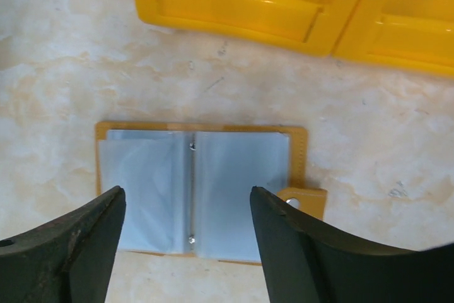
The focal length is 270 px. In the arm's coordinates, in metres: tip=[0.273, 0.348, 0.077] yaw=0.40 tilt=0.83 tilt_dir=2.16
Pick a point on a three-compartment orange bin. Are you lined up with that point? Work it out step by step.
Three-compartment orange bin: at (397, 33)
Spot straight below the gripper: (206, 176)
Error right in the image ~ 0.103 m
Error up in the image ~ 0.081 m
Image right, in the arm's axes = (cos(yaw), sin(yaw)) = (cos(0.40), sin(0.40)) = (0.921, 0.389)
Image up, in the arm's axes = (-sin(yaw), cos(yaw)) = (-0.389, 0.921)
Move = error right * image right + error up * image up = 0.103 * (0.921, 0.389) + 0.081 * (-0.389, 0.921) = (0.063, 0.115) m
Target = tip + move = (0.273, 0.348) + (0.063, 0.115) = (0.336, 0.463) m
Distance to move = sqrt(0.063**2 + 0.115**2) = 0.131 m
Lined up (within 0.02 m)? 0.131 >= 0.02, so no
